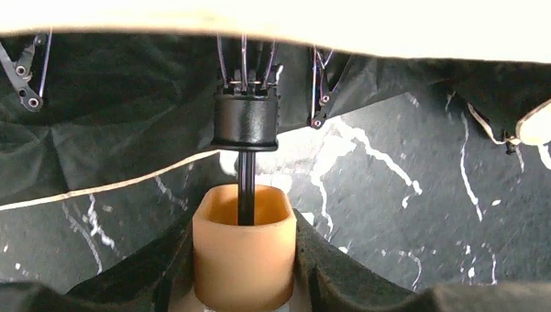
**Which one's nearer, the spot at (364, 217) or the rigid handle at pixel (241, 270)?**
rigid handle at pixel (241, 270)

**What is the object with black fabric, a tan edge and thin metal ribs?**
It is an umbrella.

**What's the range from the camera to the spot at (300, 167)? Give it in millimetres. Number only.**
157

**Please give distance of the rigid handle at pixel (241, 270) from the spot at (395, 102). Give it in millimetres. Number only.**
96

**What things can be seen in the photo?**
An umbrella with a tan handle, dark gripper fingers, a black surface with white veins

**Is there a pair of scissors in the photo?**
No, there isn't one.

